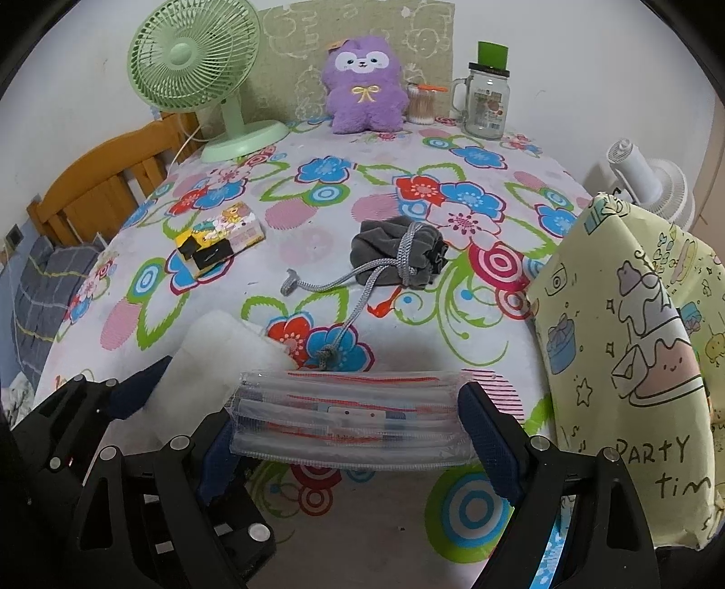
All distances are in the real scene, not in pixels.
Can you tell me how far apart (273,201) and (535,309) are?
263 millimetres

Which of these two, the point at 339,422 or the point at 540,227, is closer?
the point at 339,422

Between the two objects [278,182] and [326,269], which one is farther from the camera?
[278,182]

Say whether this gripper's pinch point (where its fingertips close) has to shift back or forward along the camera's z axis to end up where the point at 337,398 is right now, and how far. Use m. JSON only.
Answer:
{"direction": "back", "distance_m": 0.027}

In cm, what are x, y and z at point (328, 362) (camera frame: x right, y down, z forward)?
(-1.8, 3.0, 15.9)

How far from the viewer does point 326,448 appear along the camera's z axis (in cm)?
8.8

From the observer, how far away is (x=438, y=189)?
0.27 meters

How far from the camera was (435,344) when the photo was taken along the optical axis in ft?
0.53

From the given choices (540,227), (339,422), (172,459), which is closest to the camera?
(172,459)

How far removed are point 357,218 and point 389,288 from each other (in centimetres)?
8.7

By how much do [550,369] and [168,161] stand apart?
0.83m

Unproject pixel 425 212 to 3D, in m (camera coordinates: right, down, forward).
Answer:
(0.060, -0.091, 0.243)

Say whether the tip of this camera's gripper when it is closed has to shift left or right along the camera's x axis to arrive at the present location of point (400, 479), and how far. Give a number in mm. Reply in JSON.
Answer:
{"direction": "right", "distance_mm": 18}

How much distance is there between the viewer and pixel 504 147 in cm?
36.9

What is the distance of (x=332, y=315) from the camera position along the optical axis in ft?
0.59

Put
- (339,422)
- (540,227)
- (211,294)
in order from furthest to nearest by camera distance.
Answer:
(540,227) > (211,294) > (339,422)

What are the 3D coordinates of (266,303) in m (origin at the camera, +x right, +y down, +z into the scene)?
(-0.066, -0.005, 0.188)

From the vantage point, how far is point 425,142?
36.6cm

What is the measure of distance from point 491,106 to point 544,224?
0.28 meters

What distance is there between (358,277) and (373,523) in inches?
5.83

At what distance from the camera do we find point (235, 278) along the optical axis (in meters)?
0.21

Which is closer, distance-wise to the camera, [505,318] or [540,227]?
[505,318]

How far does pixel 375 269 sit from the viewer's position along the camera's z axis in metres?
0.18

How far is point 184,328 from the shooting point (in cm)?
17.9

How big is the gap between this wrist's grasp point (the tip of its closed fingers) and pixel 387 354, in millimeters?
36

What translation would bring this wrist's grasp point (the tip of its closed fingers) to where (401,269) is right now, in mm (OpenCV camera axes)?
(24, -62, 40)
